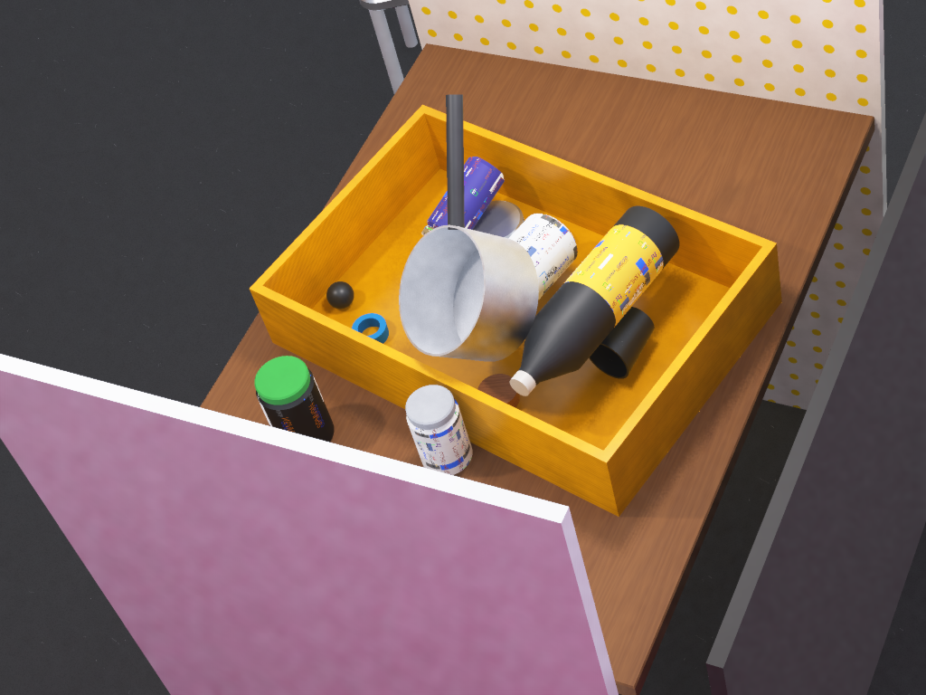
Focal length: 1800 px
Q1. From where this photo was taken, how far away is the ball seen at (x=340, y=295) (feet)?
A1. 8.4

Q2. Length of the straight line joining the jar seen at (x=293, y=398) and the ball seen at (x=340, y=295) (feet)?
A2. 0.9

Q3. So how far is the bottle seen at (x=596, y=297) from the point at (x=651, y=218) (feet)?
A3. 0.5

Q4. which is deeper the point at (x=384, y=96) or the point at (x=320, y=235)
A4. point at (x=384, y=96)

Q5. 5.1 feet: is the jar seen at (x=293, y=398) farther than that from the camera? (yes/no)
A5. yes

